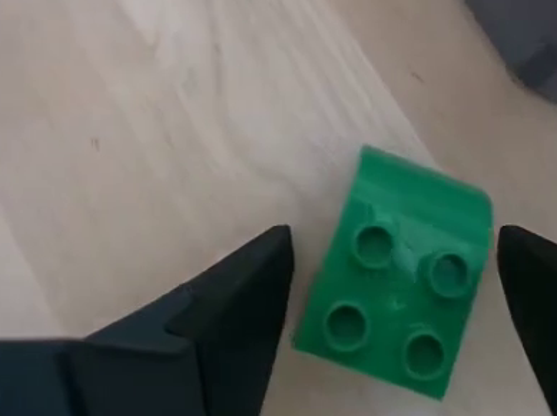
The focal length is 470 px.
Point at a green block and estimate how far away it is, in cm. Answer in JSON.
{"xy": [395, 273], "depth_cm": 8.6}
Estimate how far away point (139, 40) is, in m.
0.110
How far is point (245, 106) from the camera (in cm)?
11.0
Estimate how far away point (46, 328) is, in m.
0.098
